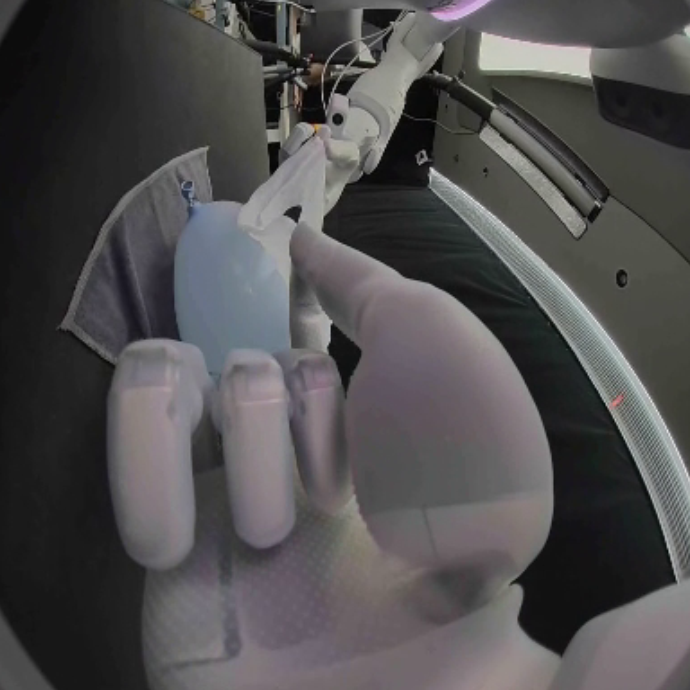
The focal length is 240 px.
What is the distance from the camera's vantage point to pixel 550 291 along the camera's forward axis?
1208mm

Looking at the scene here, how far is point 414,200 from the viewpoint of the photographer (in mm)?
2072

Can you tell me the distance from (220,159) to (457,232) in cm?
189.1

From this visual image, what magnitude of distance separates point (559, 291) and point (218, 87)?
178.6cm

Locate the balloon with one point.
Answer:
(223, 281)

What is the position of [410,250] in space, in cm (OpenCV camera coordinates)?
(43.7, -50.1, 151.8)

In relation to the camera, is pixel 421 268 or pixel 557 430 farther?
pixel 421 268

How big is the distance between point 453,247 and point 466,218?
546mm

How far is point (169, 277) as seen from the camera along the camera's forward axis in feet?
0.740

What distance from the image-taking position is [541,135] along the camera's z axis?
14.56 inches

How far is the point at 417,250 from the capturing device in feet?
5.004

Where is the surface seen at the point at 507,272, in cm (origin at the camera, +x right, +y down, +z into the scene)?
(120.8, -41.9, 151.2)

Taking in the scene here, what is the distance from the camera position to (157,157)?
0.183 metres

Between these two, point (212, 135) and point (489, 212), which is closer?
point (212, 135)

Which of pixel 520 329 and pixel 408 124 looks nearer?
pixel 520 329

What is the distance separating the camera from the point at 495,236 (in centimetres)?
161.6

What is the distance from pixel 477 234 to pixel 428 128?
118.2 centimetres

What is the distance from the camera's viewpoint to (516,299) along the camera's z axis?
4.395ft
